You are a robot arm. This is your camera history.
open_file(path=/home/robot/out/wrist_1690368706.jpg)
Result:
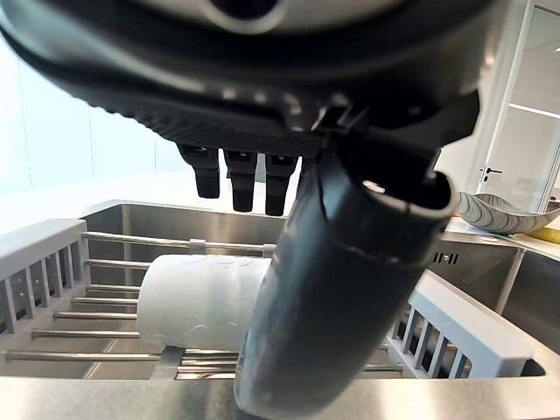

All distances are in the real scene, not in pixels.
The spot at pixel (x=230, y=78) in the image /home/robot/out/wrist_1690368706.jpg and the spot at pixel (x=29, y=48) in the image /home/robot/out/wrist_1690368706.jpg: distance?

About 4.2 centimeters

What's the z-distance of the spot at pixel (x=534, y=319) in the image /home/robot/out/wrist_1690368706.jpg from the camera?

About 44.9 centimeters

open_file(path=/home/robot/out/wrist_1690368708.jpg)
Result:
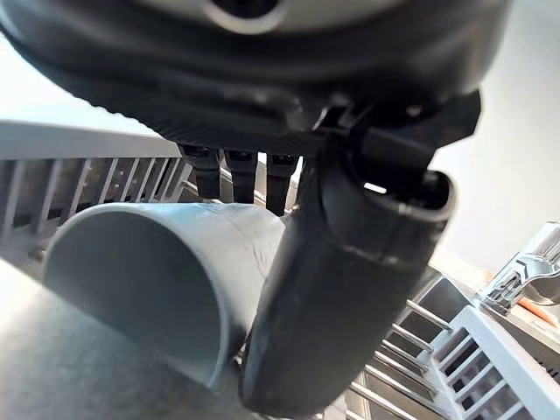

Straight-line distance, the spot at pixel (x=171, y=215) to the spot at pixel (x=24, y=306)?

About 4.4 centimeters

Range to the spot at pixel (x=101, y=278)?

About 9.1 centimeters

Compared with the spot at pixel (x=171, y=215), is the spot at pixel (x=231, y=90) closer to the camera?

Yes

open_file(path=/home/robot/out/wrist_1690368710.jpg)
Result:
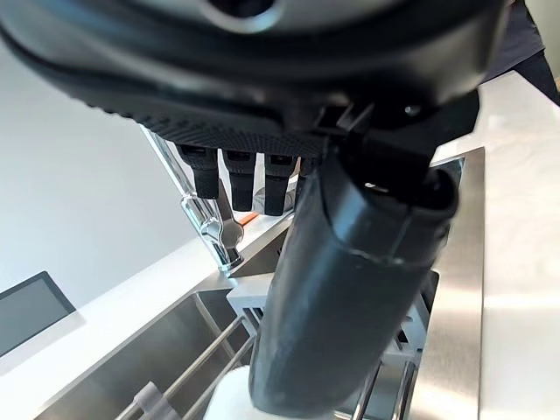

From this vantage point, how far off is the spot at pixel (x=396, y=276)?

About 5.4 centimeters

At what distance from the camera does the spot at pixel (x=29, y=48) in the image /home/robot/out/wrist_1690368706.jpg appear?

About 5.4 centimeters

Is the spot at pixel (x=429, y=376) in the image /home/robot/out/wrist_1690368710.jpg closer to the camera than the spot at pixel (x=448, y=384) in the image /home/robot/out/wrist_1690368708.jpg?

Yes

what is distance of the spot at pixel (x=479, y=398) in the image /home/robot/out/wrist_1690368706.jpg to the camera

About 11.8 centimeters

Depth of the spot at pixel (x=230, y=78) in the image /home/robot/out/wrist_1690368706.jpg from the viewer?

About 5.6 centimeters

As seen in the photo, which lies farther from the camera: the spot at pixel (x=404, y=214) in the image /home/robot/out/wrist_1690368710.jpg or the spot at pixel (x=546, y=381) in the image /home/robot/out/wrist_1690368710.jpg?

The spot at pixel (x=546, y=381) in the image /home/robot/out/wrist_1690368710.jpg

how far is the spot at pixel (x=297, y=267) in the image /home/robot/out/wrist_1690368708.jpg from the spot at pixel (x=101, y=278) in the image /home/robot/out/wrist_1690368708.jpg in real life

About 7.7 centimeters

